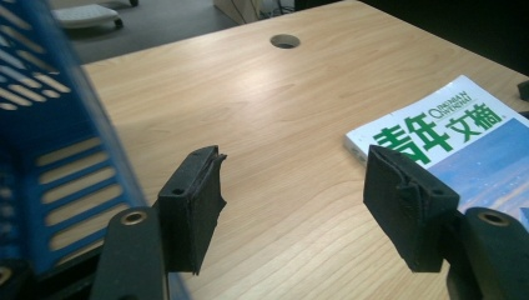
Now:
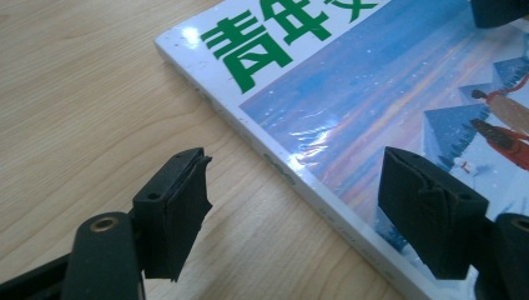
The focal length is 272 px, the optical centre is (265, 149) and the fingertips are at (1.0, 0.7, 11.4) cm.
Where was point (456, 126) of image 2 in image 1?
out of view
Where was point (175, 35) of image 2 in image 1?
[358, 134]
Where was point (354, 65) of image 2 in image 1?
[470, 171]
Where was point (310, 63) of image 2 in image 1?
[442, 164]
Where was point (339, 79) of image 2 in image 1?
[461, 178]
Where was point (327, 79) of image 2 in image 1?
[454, 176]
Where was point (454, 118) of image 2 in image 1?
out of view
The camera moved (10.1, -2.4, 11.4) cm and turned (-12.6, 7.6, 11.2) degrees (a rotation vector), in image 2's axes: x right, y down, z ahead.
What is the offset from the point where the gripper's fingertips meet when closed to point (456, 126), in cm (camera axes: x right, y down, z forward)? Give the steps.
Same point in image 1: out of view, so can't triangulate
Estimated depth ≈ 13.3 cm
Right of the camera = (x - centre x) × depth / focal length = (456 - 265) × 13.3 / 272 = 9.3 cm
Down from the camera = (y - centre y) × depth / focal length = (126 - 149) × 13.3 / 272 = -1.1 cm
Offset = (right, down, depth) - fingertips = (9.3, -1.1, 13.3) - (1.0, 0.7, 11.4) = (8.3, -1.8, 1.9) cm
Between the fingers? no
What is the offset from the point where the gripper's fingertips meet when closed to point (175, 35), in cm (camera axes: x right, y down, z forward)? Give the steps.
Same point in image 1: (358, 134)
Lens distortion: small
Corrected for the turn = (358, 134) rotated by (12.6, -7.6, -11.2) degrees = (312, 59)
Disparity in x = 312 - 175 = 137 px
Pixels from centre = 312 - 265 = 47 px
Depth = (focal length × move right - pixels from centre × move ahead) / disparity = (272 × 10.1 - 47 × 11.4) / 137 = (2747.2 - 535.8) / 137 = 2211.4 / 137 = 16.1 cm
Right of the camera = (x - centre x) × depth / focal length = (175 - 265) × 16.1 / 272 = -5.3 cm
Down from the camera = (y - centre y) × depth / focal length = (35 - 149) × 16.1 / 272 = -6.7 cm
Offset = (right, down, depth) - fingertips = (-5.3, -6.7, 16.1) - (1.0, 0.7, 11.4) = (-6.3, -7.4, 4.7) cm
Between the fingers? no
